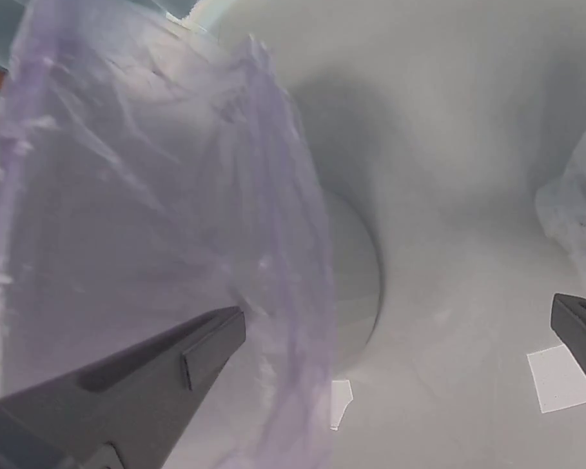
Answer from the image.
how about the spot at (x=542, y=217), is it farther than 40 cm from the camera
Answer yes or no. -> No
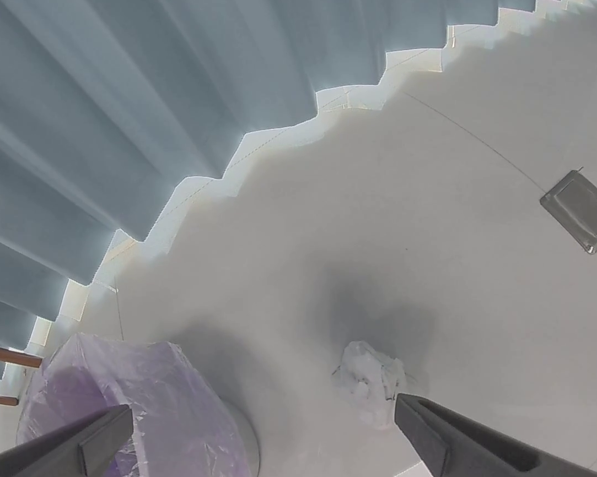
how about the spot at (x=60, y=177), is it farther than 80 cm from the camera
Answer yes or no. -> No
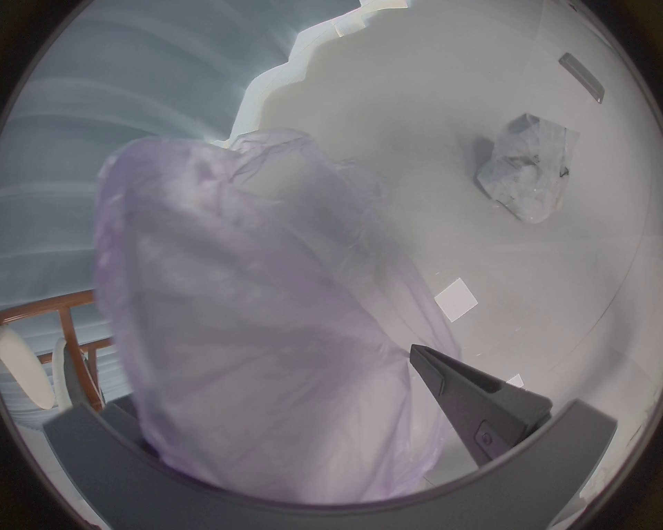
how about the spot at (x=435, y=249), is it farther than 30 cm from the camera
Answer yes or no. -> No
